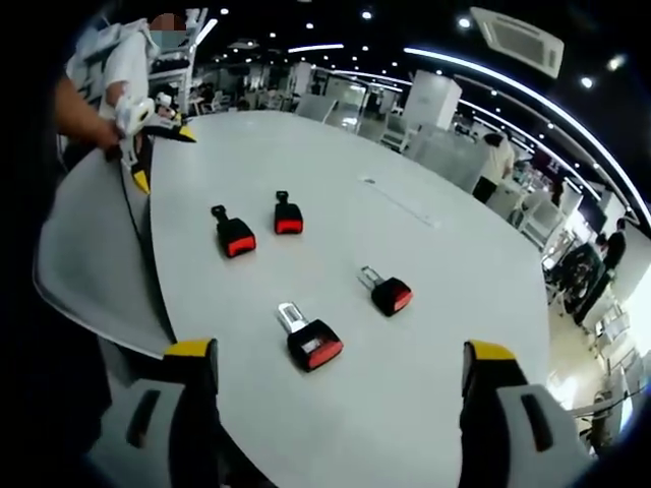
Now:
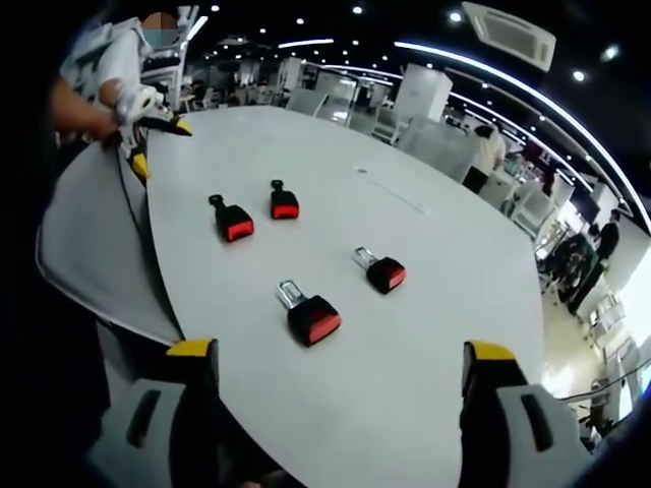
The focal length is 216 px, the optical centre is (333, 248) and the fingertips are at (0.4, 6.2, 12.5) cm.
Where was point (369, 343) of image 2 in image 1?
[371, 368]
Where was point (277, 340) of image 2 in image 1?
[276, 362]
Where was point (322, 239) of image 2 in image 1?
[327, 256]
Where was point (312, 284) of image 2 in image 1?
[315, 304]
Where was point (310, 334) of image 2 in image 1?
[310, 360]
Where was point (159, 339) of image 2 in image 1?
[158, 356]
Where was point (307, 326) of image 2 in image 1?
[307, 351]
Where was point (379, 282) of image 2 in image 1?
[384, 304]
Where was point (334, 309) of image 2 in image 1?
[335, 335]
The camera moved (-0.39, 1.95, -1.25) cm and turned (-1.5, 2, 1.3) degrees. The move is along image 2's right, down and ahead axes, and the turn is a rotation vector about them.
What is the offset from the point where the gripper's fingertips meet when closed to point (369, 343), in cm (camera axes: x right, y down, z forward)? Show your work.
Match in image 1: (371, 368)
Lens distortion: too large to triangulate
Depth by eye: about 24.3 cm
Right of the camera: about 4.4 cm
Down from the camera: about 11.5 cm
From the fingertips = (right, down, depth) - fingertips = (4.4, 11.5, 24.3) - (0.4, 6.2, 12.5) = (4.0, 5.3, 11.8) cm
If I closed now, would that point be between the fingertips? no
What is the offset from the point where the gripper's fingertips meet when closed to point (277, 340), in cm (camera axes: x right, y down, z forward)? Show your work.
Match in image 1: (276, 362)
Lens distortion: too large to triangulate
Depth by eye: about 22.0 cm
Right of the camera: about -6.3 cm
Down from the camera: about 10.2 cm
From the fingertips = (right, down, depth) - fingertips = (-6.3, 10.2, 22.0) - (0.4, 6.2, 12.5) = (-6.7, 4.0, 9.5) cm
If I closed now, would that point be between the fingertips? no
